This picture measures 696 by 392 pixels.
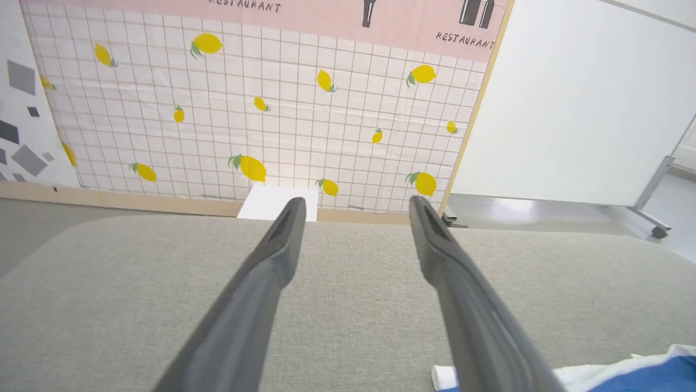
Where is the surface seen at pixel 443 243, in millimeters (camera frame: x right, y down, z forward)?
(35, 21, 95)

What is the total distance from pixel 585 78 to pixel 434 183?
713mm

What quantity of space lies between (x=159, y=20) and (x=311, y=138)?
19.03 inches

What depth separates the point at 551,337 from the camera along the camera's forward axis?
10.64 inches

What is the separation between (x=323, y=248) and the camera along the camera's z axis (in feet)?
1.183

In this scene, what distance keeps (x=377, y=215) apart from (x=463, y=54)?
0.582 meters

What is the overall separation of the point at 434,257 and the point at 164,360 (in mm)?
248

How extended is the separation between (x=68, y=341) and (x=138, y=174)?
31.27 inches

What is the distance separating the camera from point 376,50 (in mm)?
725

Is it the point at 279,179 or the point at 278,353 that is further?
the point at 279,179

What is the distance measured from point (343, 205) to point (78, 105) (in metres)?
0.850

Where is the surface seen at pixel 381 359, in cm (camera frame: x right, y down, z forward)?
(3.2, 15.5, 23.4)

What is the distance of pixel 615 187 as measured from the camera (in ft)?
4.007

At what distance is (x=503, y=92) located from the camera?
976 mm

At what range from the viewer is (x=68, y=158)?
81.3 cm

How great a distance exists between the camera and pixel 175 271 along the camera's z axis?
29.7cm

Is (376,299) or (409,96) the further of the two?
(409,96)

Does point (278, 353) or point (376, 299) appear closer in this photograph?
point (278, 353)

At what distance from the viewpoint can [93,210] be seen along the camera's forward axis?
88.8 centimetres

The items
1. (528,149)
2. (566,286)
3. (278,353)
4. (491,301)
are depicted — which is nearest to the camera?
(491,301)

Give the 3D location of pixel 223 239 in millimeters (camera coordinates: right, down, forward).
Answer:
(-164, 73, 355)

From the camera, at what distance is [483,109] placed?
39.30 inches

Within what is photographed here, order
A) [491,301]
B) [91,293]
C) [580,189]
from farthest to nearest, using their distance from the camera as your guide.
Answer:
[580,189], [91,293], [491,301]
